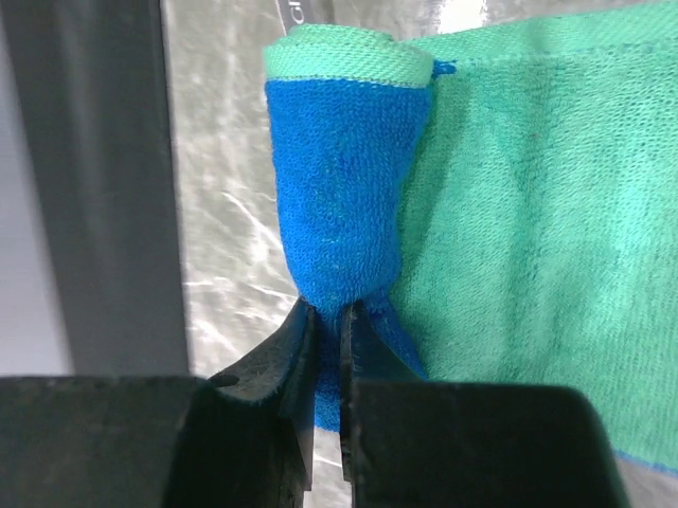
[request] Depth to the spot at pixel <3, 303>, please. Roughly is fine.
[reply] 12 inches
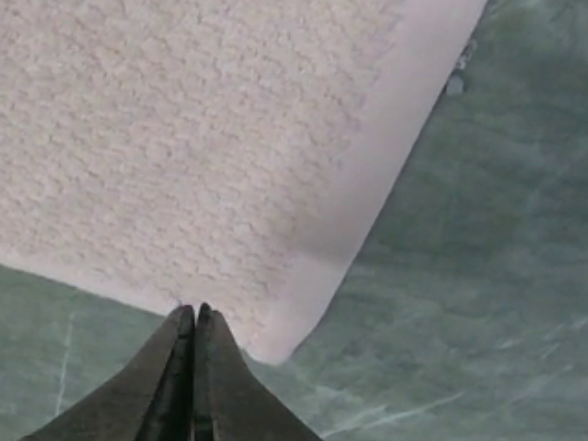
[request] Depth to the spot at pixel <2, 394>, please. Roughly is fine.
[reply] 9 inches
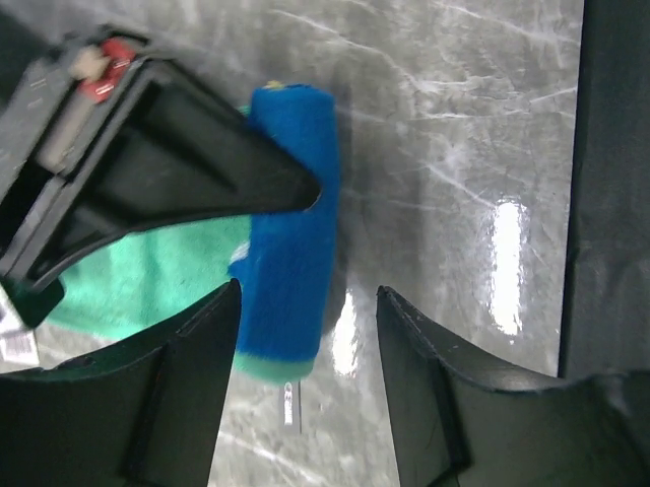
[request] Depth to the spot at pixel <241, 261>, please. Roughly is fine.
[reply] 8 inches
